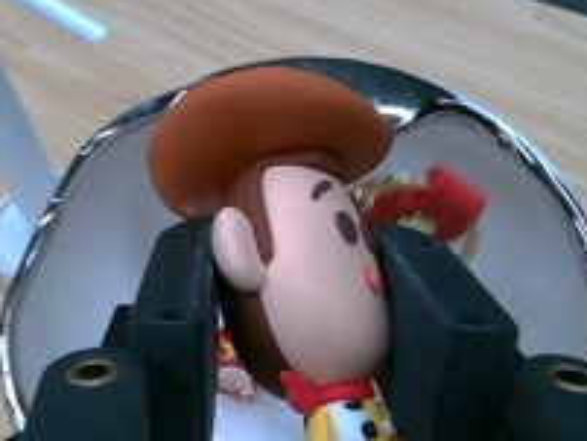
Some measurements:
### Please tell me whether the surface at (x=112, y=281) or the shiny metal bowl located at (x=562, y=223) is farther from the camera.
the surface at (x=112, y=281)

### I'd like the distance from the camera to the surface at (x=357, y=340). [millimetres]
89 millimetres

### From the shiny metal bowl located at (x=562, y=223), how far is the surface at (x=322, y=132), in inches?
2.3 inches

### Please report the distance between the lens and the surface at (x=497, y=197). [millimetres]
150 millimetres

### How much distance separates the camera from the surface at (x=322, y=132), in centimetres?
10.2 centimetres

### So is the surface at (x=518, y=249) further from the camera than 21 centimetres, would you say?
no

